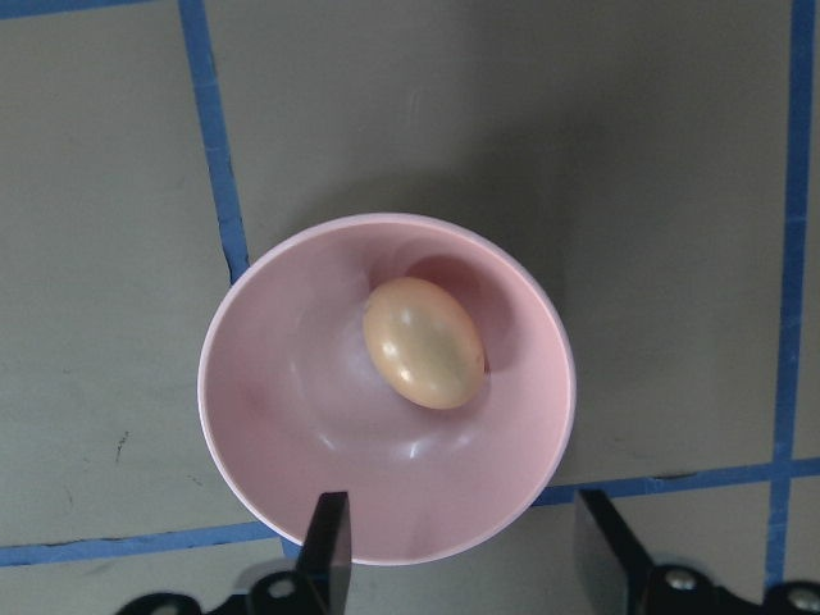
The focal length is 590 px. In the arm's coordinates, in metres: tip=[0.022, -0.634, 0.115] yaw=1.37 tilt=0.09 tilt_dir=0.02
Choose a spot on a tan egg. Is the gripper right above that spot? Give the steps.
Tan egg: pixel (423, 344)
Where the gripper would land: (441, 413)
Error right in the image ~ -0.006 m
Error up in the image ~ 0.030 m
Image right, in the arm's axes = (cos(yaw), sin(yaw)) = (cos(1.37), sin(1.37)) = (0.199, 0.980)
Image up, in the arm's axes = (-sin(yaw), cos(yaw)) = (-0.980, 0.199)
Move = error right * image right + error up * image up = -0.006 * (0.199, 0.980) + 0.030 * (-0.980, 0.199) = (-0.031, 0.000) m
Goal = tip + move = (0.022, -0.634) + (-0.031, 0.000) = (-0.009, -0.634) m
Distance to move = sqrt((-0.031)**2 + 0.000**2) = 0.031 m
Lined up (within 0.02 m)? 0.031 >= 0.02, so no
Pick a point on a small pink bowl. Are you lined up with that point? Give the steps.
Small pink bowl: pixel (224, 386)
Where the gripper would land: (441, 413)
Error right in the image ~ -0.081 m
Error up in the image ~ 0.018 m
Image right, in the arm's axes = (cos(yaw), sin(yaw)) = (cos(1.37), sin(1.37)) = (0.199, 0.980)
Image up, in the arm's axes = (-sin(yaw), cos(yaw)) = (-0.980, 0.199)
Move = error right * image right + error up * image up = -0.081 * (0.199, 0.980) + 0.018 * (-0.980, 0.199) = (-0.034, -0.076) m
Goal = tip + move = (0.022, -0.634) + (-0.034, -0.076) = (-0.012, -0.710) m
Distance to move = sqrt((-0.034)**2 + (-0.076)**2) = 0.083 m
Lined up (within 0.02 m)? 0.083 >= 0.02, so no
